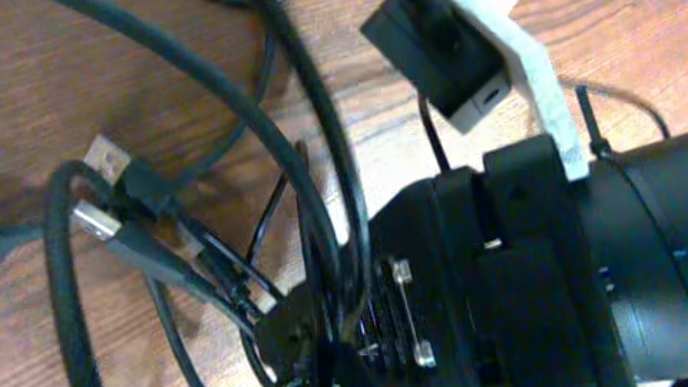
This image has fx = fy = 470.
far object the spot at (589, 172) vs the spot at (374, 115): The spot at (374, 115)
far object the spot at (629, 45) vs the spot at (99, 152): The spot at (629, 45)
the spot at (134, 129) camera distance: 15.6 cm
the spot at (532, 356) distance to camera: 9.2 cm
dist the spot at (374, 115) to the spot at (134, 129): 10.4 cm
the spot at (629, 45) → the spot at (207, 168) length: 34.1 cm
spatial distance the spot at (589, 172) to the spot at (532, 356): 4.7 cm
